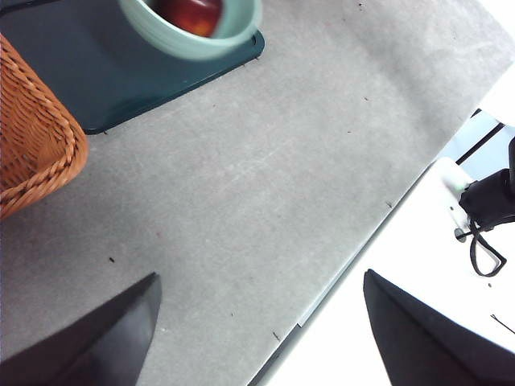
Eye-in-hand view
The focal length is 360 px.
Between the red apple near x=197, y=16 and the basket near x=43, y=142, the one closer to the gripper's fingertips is the basket.
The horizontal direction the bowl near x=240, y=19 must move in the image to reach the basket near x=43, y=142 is left.
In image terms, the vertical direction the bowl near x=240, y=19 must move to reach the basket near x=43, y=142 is down.
